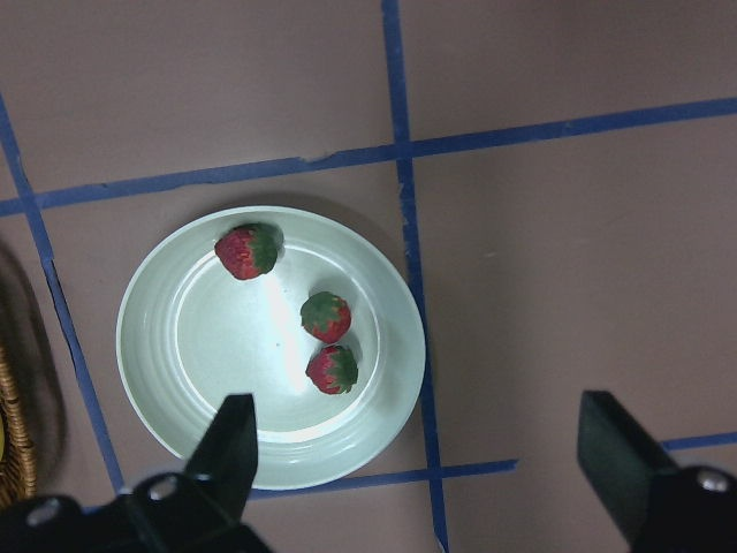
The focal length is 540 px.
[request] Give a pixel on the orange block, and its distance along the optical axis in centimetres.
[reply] I can't find the orange block in this picture.
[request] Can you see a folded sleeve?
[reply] No.
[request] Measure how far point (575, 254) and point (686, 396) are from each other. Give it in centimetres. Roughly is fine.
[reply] Around 14 centimetres.
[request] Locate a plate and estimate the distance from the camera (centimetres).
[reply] (207, 345), 36 centimetres
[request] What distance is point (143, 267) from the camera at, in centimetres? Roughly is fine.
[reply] It's 33 centimetres away.
